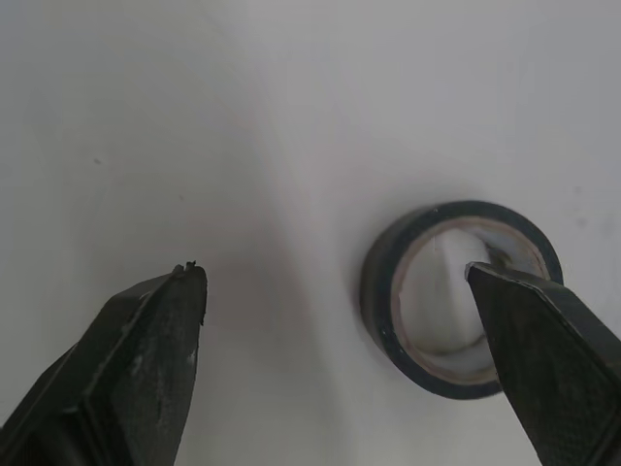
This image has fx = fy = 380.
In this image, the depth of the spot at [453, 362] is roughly 10.5 cm.
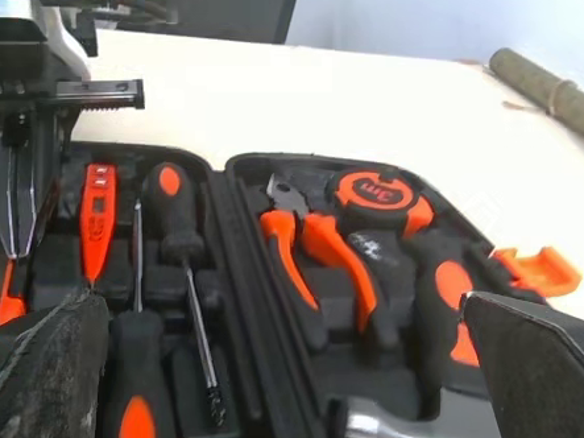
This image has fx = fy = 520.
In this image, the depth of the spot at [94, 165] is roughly 29.5 cm.
